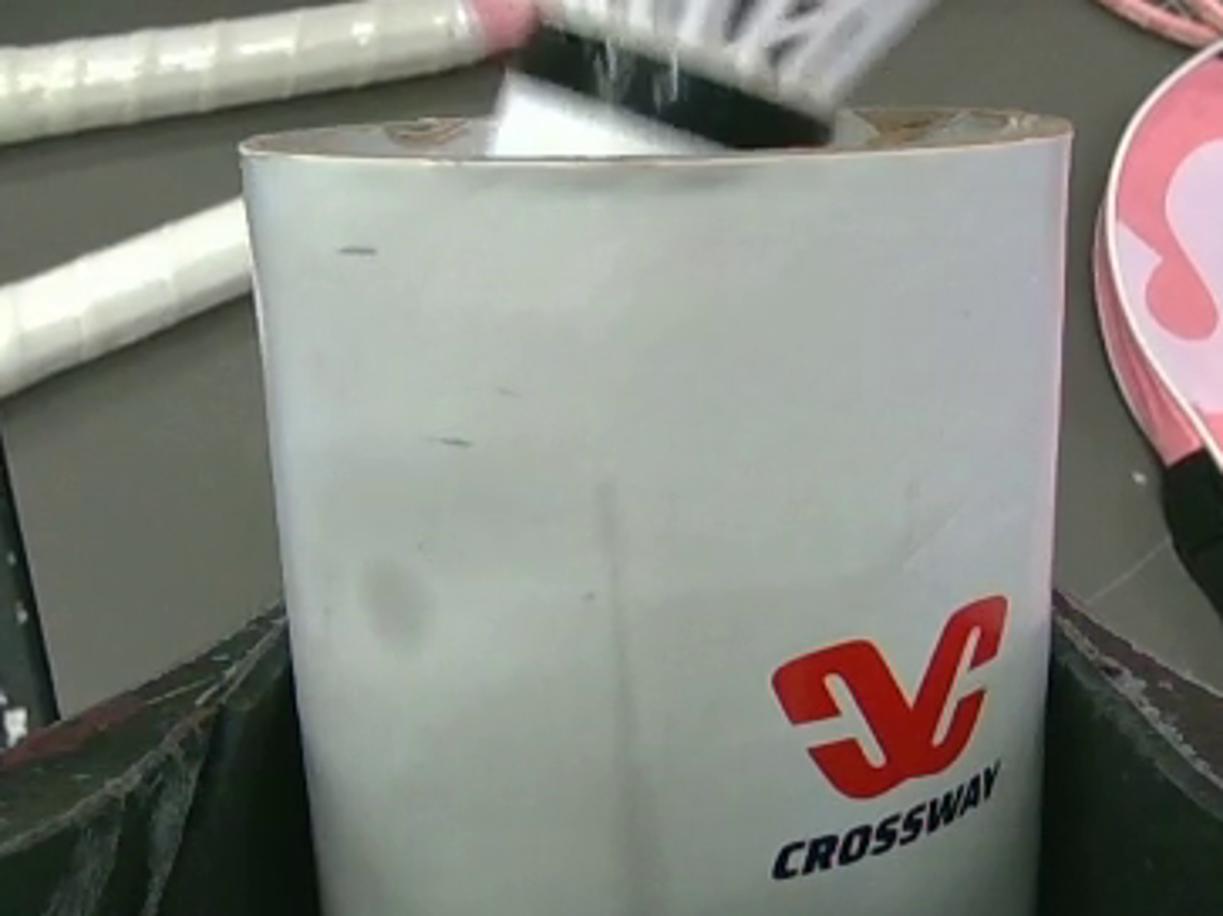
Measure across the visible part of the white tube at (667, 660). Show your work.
Actual span ~ 5.5 cm
Edges: (298, 660), (1046, 660)
Span in pixels = 1046 - 298 = 748 px
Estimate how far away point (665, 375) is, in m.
0.077
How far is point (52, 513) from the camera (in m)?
0.351
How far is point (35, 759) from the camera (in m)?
0.087
